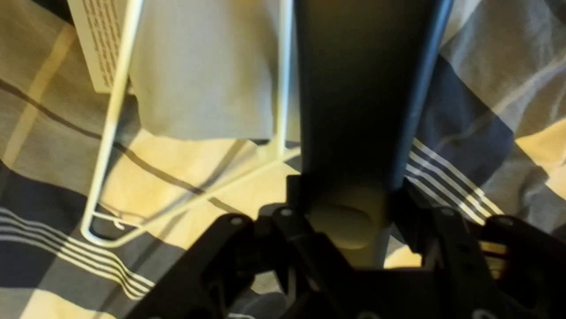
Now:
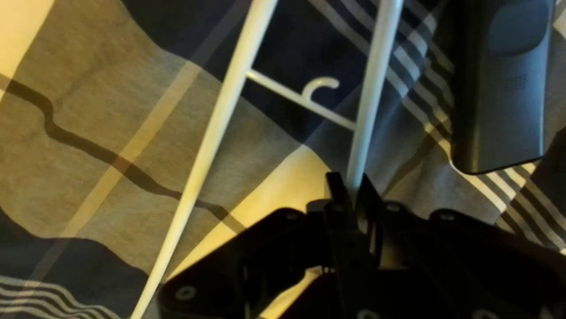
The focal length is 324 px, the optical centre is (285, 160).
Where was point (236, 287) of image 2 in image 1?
on the gripper
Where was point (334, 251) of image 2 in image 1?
on the gripper
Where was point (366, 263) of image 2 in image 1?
on the gripper
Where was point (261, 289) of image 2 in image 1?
on the gripper
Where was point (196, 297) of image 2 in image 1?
on the gripper
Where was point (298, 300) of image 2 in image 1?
on the gripper
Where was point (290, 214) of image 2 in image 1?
on the gripper
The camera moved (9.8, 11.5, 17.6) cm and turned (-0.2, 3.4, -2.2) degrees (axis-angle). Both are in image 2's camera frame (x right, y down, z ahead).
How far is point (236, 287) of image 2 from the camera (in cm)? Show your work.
In image 1: it moves with the camera, so can't triangulate
Depth by eye ≈ 8.8 cm
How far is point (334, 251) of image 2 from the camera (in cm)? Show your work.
In image 1: it moves with the camera, so can't triangulate
Depth by eye ≈ 9.4 cm
